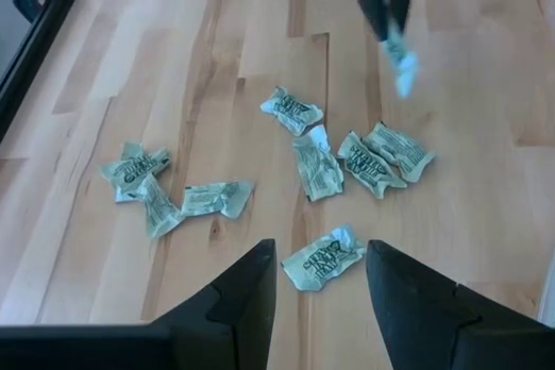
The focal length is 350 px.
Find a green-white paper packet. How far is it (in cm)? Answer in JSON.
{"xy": [322, 261], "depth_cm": 22.5}
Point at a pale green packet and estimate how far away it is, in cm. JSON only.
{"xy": [220, 197], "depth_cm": 26.2}
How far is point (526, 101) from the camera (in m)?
0.247
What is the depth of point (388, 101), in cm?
27.6
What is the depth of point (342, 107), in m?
0.283
